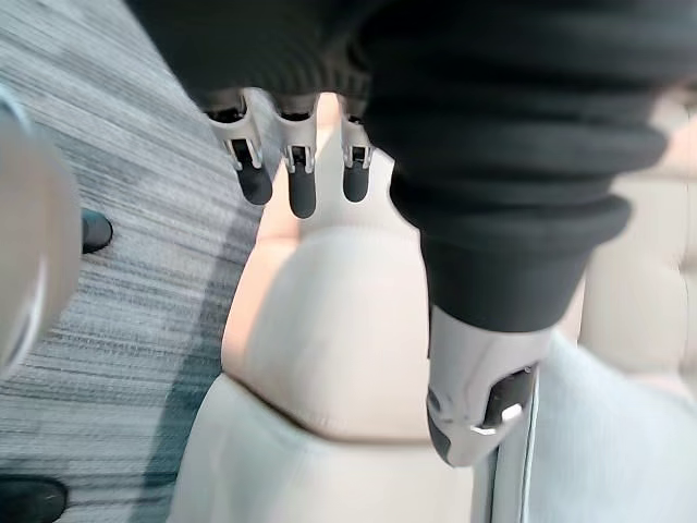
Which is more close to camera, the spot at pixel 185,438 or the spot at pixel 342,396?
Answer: the spot at pixel 342,396
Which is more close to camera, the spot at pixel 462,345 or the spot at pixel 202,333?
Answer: the spot at pixel 462,345
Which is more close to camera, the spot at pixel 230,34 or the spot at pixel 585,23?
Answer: the spot at pixel 585,23
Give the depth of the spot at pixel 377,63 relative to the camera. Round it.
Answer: approx. 6 cm
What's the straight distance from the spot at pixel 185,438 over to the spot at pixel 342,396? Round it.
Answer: approx. 44 cm
